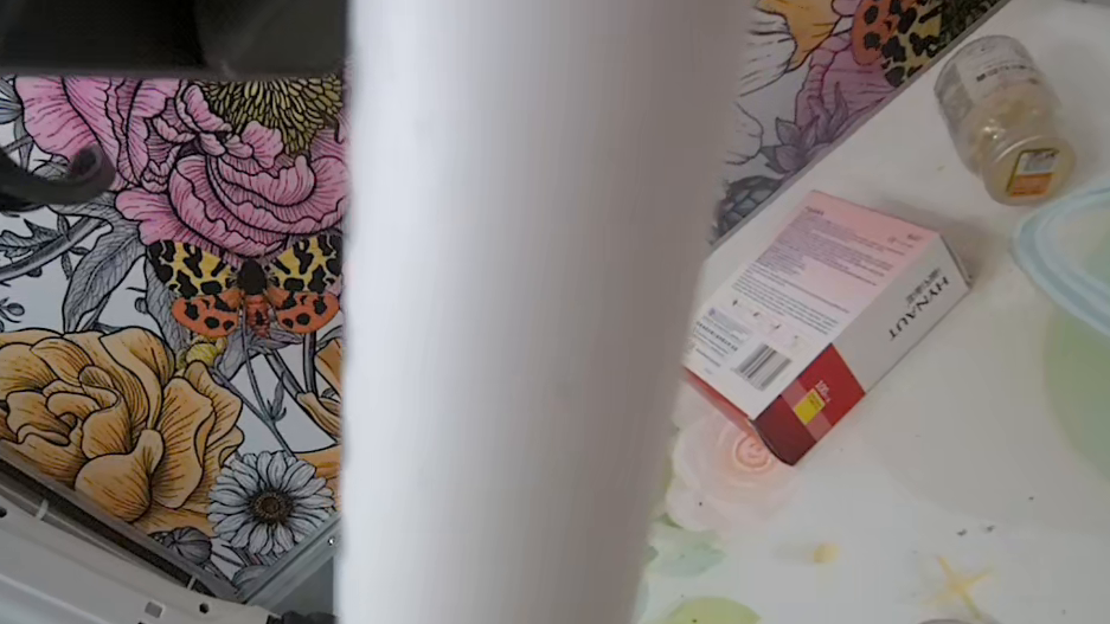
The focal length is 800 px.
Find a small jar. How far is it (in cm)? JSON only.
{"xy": [1000, 107], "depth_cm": 42.0}
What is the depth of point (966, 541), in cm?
36.0
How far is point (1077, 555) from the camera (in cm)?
32.7
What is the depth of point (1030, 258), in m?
0.412
